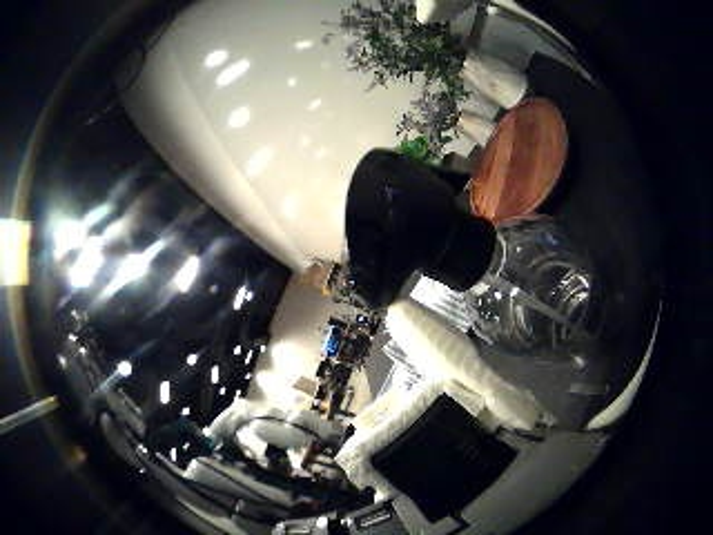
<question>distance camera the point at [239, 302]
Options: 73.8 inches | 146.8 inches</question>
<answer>146.8 inches</answer>
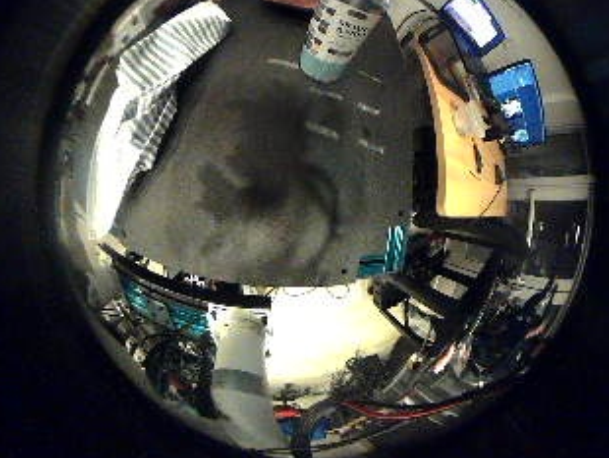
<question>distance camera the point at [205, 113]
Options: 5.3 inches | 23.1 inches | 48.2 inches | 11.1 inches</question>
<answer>5.3 inches</answer>
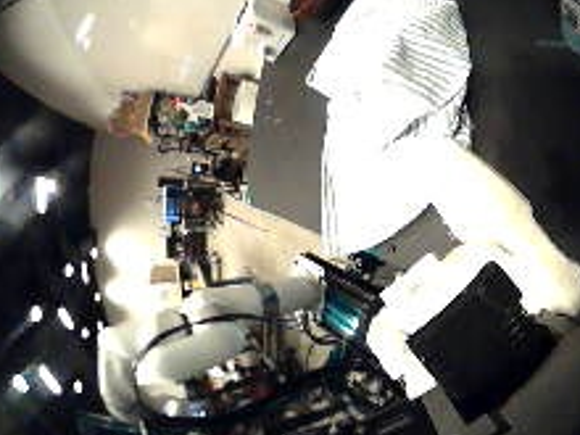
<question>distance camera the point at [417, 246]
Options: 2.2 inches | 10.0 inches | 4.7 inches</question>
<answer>10.0 inches</answer>
